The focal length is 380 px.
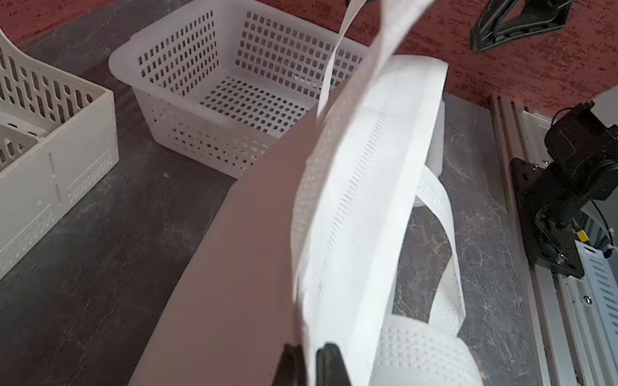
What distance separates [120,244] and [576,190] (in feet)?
1.699

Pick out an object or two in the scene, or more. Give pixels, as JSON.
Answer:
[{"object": "bag", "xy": [359, 174]}]

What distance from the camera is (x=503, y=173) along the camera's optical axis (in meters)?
0.608

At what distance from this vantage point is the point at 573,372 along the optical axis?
412mm

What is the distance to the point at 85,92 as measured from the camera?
0.368 m

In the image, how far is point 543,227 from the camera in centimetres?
51.0

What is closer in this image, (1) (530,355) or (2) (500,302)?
(1) (530,355)

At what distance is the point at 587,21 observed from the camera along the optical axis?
657mm

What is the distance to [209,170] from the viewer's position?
45.0cm

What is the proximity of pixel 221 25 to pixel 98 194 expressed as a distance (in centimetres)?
27.7

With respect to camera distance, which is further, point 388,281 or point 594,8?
point 594,8

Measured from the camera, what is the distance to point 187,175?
1.439ft

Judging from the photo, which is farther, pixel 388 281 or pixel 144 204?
pixel 144 204

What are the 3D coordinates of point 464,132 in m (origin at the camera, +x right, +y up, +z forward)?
(0.267, 0.100, 0.655)

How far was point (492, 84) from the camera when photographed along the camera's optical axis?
2.539ft

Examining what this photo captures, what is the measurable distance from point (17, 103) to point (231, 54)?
270 millimetres

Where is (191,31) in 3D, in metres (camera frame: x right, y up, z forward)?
(-0.154, 0.199, 0.481)

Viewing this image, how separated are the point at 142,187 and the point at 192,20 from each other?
21.3cm
